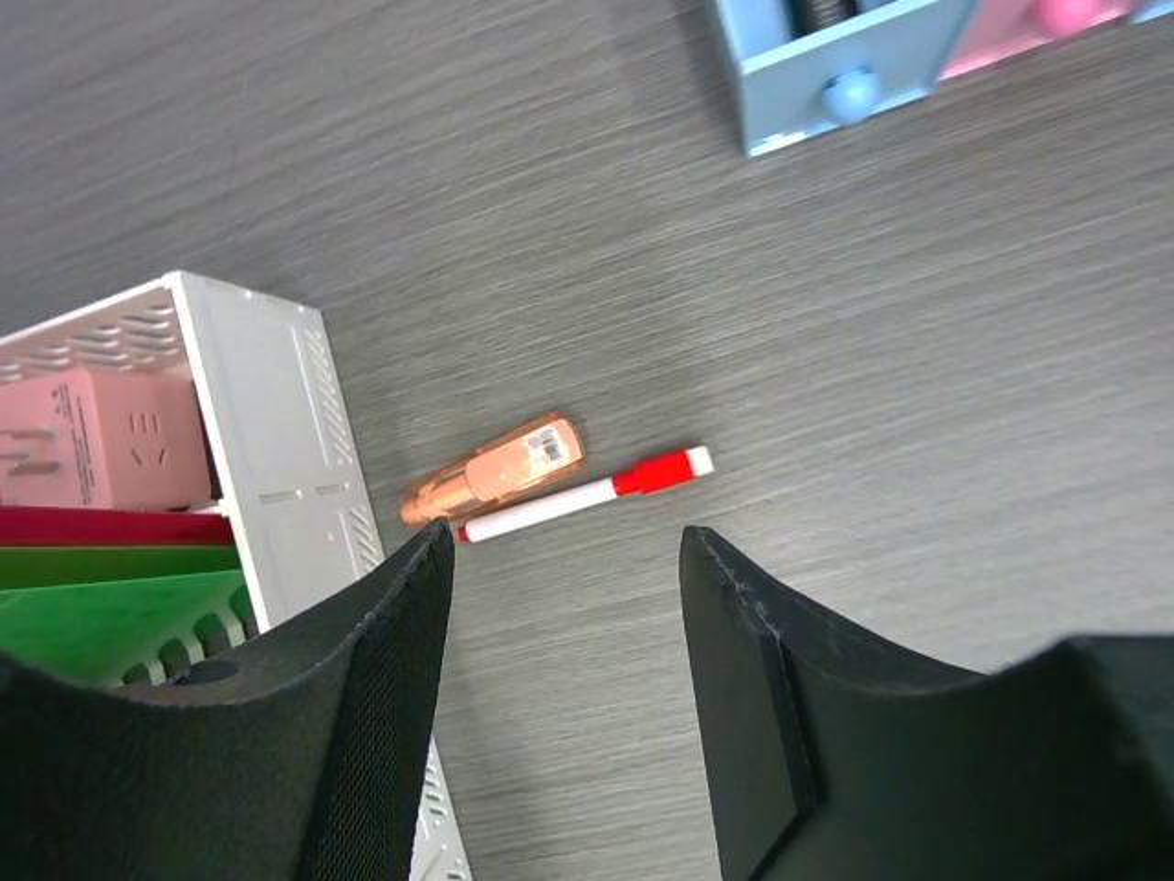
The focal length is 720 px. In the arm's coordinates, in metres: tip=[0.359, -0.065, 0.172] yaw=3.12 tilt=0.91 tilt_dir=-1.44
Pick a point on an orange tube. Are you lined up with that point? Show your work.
Orange tube: at (492, 470)
Spot straight below the gripper: (646, 495)
Offset right in the picture ~ -0.064 m
Offset up in the picture ~ 0.011 m
Picture right, in the arm's axes = (cos(yaw), sin(yaw)) = (cos(3.12), sin(3.12)) = (-1.000, 0.022)
Picture up, in the arm's axes = (-sin(yaw), cos(yaw)) = (-0.022, -1.000)
Move = offset right * picture right + offset up * picture up = -0.064 * (-1.000, 0.022) + 0.011 * (-0.022, -1.000) = (0.064, -0.012) m
New position = tip + move = (0.359, -0.065) + (0.064, -0.012) = (0.423, -0.077) m
Distance to move = sqrt(0.064**2 + (-0.012)**2) = 0.065 m
Lined up (within 0.02 m)? 0.065 >= 0.02, so no
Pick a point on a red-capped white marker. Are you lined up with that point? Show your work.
Red-capped white marker: at (582, 492)
Spot straight below the gripper: (646, 495)
Offset right in the picture ~ -0.027 m
Offset up in the picture ~ 0.001 m
Picture right, in the arm's axes = (cos(yaw), sin(yaw)) = (cos(3.12), sin(3.12)) = (-1.000, 0.022)
Picture up, in the arm's axes = (-sin(yaw), cos(yaw)) = (-0.022, -1.000)
Move = offset right * picture right + offset up * picture up = -0.027 * (-1.000, 0.022) + 0.001 * (-0.022, -1.000) = (0.027, -0.002) m
New position = tip + move = (0.359, -0.065) + (0.027, -0.002) = (0.386, -0.067) m
Distance to move = sqrt(0.027**2 + (-0.002)**2) = 0.027 m
Lined up (within 0.02 m)? 0.027 >= 0.02, so no
